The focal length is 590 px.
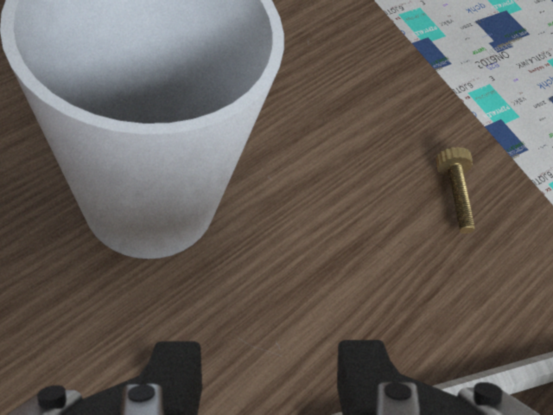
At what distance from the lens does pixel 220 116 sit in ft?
0.452

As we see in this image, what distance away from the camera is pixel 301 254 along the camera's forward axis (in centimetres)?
22.2

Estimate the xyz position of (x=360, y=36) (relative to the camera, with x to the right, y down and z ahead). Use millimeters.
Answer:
(41, -83, 289)

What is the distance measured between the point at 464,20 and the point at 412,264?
0.151m

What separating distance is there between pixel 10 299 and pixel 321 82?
15.8cm

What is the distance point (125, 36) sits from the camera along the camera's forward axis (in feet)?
0.613

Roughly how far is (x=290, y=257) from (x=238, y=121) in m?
0.088

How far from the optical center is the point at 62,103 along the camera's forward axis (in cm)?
13.2

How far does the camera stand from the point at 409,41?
0.293 m

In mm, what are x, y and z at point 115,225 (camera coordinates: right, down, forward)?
(-51, 6, 184)

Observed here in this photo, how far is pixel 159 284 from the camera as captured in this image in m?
0.206

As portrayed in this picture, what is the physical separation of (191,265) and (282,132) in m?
0.073

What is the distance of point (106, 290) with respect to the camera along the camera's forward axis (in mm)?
202

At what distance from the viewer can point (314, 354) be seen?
203 millimetres
